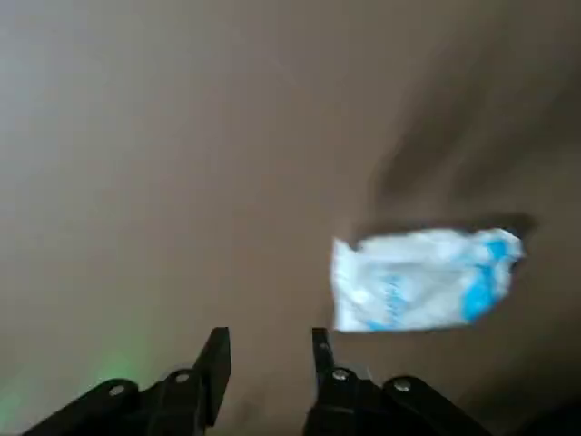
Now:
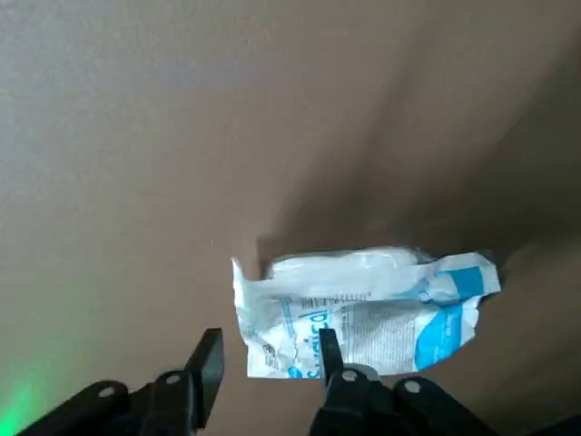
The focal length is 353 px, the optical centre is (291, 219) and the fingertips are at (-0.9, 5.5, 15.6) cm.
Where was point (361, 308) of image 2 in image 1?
[423, 272]
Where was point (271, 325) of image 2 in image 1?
[358, 285]
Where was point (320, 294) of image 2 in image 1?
[394, 263]
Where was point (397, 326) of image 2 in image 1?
[448, 285]
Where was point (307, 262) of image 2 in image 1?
[386, 240]
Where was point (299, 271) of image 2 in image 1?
[380, 247]
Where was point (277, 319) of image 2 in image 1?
[362, 279]
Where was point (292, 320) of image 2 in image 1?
[374, 283]
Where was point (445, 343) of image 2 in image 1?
[484, 300]
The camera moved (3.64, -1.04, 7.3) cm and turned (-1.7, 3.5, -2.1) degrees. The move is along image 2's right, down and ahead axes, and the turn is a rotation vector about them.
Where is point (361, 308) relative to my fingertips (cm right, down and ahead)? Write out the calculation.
In image 1: (423, 272)
Lens distortion: small
Without the rotation = (423, 272) rotated by (1.7, -3.5, 2.1) degrees = (397, 265)
Shift in y = 265 - 308 = -43 px
Pixels from centre = 265 - 219 = 46 px
Depth = (focal length * move down - pixels from centre * move ahead) / shift = (353 * (-1.04) - 46 * 7.3) / (-43) = (-367.12 - 335.8) / (-43) = -702.92 / (-43) = 16.3 cm
Right of the camera = (x - centre x) * depth / focal length = (361 - 291) * 16.3 / 353 = 3.2 cm
Down from the camera = (y - centre y) * depth / focal length = (308 - 219) * 16.3 / 353 = 4.1 cm
From the fingertips = (right, down, depth) - fingertips = (3.2, 4.1, 16.3) - (-0.9, 5.5, 15.6) = (4.1, -1.4, 0.7) cm
Between the fingers? maybe
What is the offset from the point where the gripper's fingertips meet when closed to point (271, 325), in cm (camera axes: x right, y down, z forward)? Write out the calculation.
In image 1: (358, 285)
Lens distortion: small
Without the rotation = (358, 285) rotated by (1.7, -3.5, 2.1) degrees = (333, 276)
Shift in x = 333 - 271 = 62 px
Pixels from centre = 333 - 291 = 42 px
Depth = (focal length * move right - pixels from centre * move ahead) / shift = (353 * 3.64 - 42 * 7.3) / 62 = (1284.92 - 306.6) / 62 = 978.32 / 62 = 15.8 cm
Right of the camera = (x - centre x) * depth / focal length = (271 - 291) * 15.8 / 353 = -0.9 cm
Down from the camera = (y - centre y) * depth / focal length = (325 - 219) * 15.8 / 353 = 4.7 cm
From the fingertips = (right, down, depth) - fingertips = (-0.9, 4.7, 15.8) - (-0.9, 5.5, 15.6) = (0.0, -0.8, 0.2) cm
Between the fingers? yes
